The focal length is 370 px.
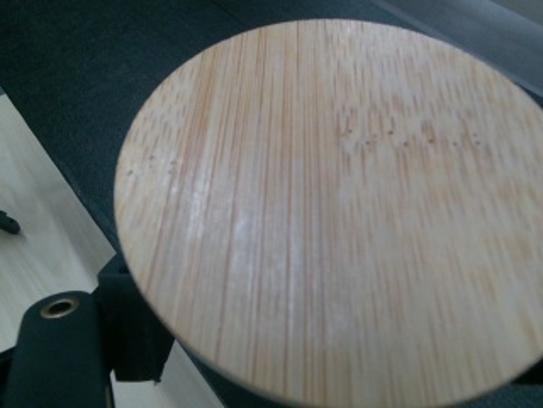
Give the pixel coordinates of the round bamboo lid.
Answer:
(357, 211)

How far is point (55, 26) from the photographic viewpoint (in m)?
0.219

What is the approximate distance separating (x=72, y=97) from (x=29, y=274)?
0.262m

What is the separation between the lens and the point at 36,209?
1.361 ft

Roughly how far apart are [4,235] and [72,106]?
293 millimetres

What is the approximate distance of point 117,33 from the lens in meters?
0.216

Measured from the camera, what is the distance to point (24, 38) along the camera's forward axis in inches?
8.40

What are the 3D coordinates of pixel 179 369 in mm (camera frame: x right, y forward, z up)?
(-80, 323, -144)

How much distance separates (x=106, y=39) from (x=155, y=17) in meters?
0.033

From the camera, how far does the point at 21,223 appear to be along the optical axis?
1.335 feet

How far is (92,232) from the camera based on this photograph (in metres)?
0.396

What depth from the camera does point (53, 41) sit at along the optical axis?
0.695 ft

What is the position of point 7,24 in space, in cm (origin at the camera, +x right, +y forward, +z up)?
(-15.5, 22.0, 10.5)

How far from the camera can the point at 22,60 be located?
204 millimetres
